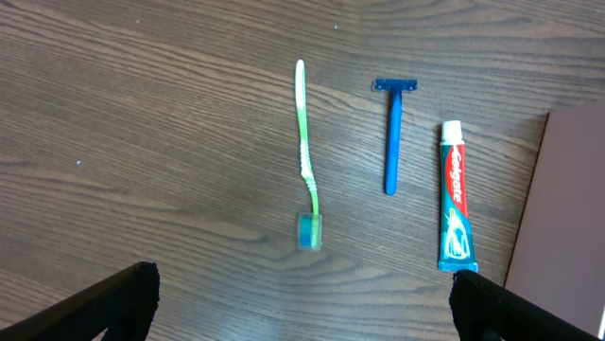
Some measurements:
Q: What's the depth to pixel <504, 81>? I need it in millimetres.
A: 304 millimetres.
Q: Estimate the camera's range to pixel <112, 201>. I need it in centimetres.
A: 32.4 centimetres.
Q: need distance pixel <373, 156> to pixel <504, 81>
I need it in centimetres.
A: 15.0 centimetres.
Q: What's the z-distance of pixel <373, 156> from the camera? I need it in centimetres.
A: 31.0 centimetres.
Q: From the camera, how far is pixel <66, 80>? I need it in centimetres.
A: 32.7 centimetres.
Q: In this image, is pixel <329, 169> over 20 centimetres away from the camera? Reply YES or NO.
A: YES.
